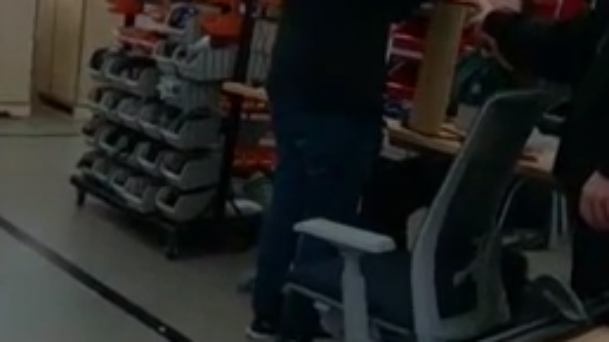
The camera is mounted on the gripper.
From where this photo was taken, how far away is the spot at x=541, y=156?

Relative to the camera, the spot at x=541, y=156 sits at a depth of 2.32m.

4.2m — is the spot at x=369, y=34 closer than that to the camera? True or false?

true

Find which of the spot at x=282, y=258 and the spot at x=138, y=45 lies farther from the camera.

Measured from the camera, the farther of the spot at x=282, y=258 and the spot at x=138, y=45 is the spot at x=138, y=45.

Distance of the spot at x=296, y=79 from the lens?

The range from the camera to the spot at x=296, y=79 is 2.08m.

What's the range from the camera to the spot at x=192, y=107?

From the look of it, the spot at x=192, y=107 is 3.45m from the camera.

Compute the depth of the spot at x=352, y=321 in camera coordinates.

From the look of it, the spot at x=352, y=321 is 2.01m from the camera.

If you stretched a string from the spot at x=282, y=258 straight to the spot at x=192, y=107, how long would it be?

Going straight from the spot at x=282, y=258 to the spot at x=192, y=107 covers 1.43m.

